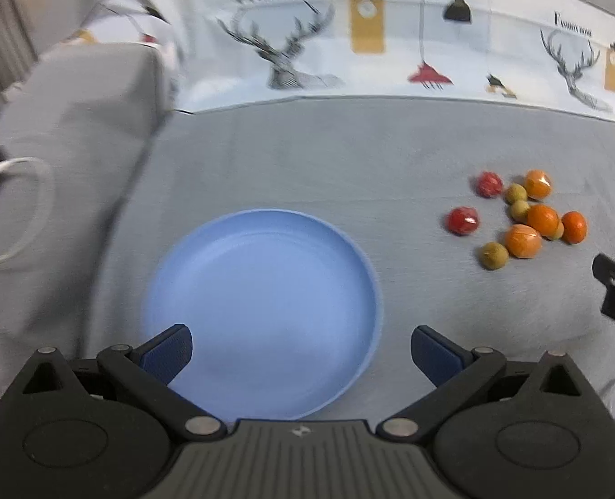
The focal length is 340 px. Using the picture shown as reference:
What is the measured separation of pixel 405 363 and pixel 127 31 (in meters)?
0.555

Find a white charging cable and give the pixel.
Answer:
(46, 198)

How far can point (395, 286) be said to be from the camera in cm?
29.6

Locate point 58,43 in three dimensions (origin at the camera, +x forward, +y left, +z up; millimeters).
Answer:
(409, 469, 390)

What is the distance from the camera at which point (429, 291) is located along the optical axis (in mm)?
291

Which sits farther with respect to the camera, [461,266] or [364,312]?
[461,266]

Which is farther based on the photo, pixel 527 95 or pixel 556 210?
pixel 527 95

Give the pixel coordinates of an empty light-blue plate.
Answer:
(263, 307)

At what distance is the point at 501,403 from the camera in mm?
62

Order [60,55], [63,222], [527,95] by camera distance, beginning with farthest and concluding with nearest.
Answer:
[527,95] → [60,55] → [63,222]

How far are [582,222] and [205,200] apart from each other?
0.438m

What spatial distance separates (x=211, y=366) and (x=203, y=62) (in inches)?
19.41

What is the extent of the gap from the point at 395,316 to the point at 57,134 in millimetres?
359

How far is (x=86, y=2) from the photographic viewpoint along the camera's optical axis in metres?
0.378

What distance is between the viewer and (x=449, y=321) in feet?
0.893

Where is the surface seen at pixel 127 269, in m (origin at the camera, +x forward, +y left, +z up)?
(0.298, 0.177, -0.020)

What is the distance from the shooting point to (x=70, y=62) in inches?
11.38

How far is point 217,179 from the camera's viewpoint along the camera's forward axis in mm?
384

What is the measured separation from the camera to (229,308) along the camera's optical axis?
0.929ft
